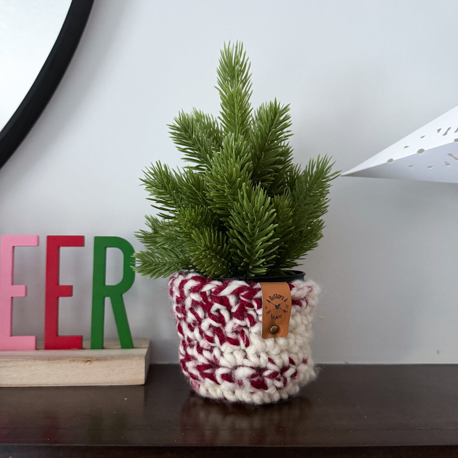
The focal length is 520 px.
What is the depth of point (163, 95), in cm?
48.0
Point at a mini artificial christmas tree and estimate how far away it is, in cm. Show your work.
Pixel: (236, 241)
Edge pixels: (228, 46), (245, 400)
Apparent span = √((245 − 228)² + (400 − 46)²) = 354 px
Real span ≈ 26.1 cm
Depth = focal length × real span ÷ apparent span = 520 × 26.1 ÷ 354 = 38.3 cm
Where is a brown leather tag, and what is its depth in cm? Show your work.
Pixel: (275, 309)
Edge pixels: (274, 336), (277, 281)
Apparent span = √((277 − 274)² + (336 − 281)²) = 55 px
Real span ≈ 3.9 cm
Depth = focal length × real span ÷ apparent span = 520 × 3.9 ÷ 55 = 36.9 cm
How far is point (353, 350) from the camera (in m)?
0.485
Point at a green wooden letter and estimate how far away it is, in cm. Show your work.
Pixel: (111, 292)
Edge pixels: (102, 347), (112, 236)
Apparent span = √((112 − 102)² + (347 − 236)²) = 111 px
Real span ≈ 9.4 cm
Depth = focal length × real span ÷ apparent span = 520 × 9.4 ÷ 111 = 44.0 cm
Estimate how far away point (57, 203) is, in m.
0.474
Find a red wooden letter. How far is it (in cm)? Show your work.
Pixel: (58, 293)
Edge pixels: (57, 349), (59, 235)
Apparent span = √((59 − 57)² + (349 − 235)²) = 114 px
Real span ≈ 9.6 cm
Depth = focal length × real span ÷ apparent span = 520 × 9.6 ÷ 114 = 43.8 cm
